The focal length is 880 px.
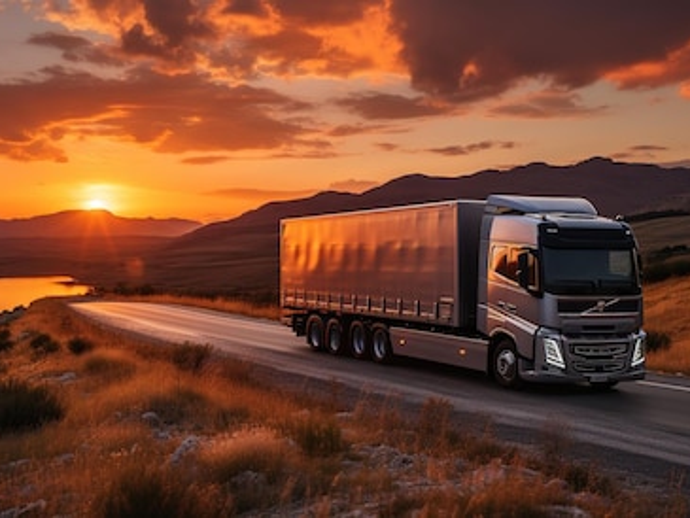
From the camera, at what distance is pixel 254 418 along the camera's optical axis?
1187 centimetres

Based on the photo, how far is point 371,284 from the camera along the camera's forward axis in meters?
21.9

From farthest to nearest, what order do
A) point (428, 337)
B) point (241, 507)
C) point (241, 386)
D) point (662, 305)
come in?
1. point (662, 305)
2. point (428, 337)
3. point (241, 386)
4. point (241, 507)

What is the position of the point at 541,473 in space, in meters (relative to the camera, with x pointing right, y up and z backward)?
(1.90, -2.08, -8.69)

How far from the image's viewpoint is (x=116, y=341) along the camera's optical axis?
27116 mm

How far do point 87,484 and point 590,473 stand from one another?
15.9 ft

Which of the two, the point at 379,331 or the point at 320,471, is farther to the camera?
the point at 379,331

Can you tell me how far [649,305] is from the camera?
4109 cm

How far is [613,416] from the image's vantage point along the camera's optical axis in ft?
46.4

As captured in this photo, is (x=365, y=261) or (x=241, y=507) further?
(x=365, y=261)

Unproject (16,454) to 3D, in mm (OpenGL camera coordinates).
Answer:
(-4049, -2411, -10616)

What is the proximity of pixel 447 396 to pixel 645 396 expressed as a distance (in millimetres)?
3614

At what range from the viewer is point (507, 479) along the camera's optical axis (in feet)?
25.7

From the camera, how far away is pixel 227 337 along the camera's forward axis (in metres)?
30.0

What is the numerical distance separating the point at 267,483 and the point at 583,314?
30.9 ft

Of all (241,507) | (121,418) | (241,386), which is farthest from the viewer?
(241,386)

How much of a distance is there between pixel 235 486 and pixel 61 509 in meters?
1.60

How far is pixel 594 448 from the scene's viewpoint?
11.5 meters

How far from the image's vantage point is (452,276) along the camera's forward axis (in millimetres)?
18649

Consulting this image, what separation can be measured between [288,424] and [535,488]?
401 cm

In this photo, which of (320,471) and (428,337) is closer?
(320,471)

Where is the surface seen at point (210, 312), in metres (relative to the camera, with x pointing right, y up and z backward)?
(-7.00, -2.81, -45.58)

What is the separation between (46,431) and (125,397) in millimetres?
2115
